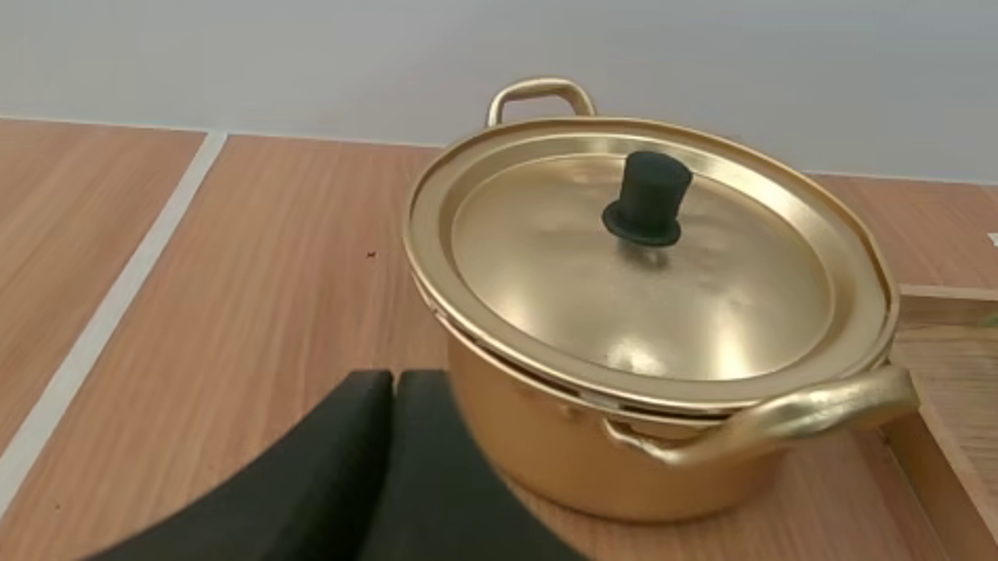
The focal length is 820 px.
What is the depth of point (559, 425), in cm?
24.1
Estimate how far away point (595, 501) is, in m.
0.261
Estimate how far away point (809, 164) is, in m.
0.500
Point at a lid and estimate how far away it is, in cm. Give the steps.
Location: (704, 286)
Opposite edges: (419, 182), (883, 352)
Size in the image = √((883 − 419)² + (352 − 182)²) = 494 px
Actual size ≈ 16.5 cm
Distance from the camera = focal length × actual size ÷ size in the image = 820 × 16.5 ÷ 494 = 27.4 cm
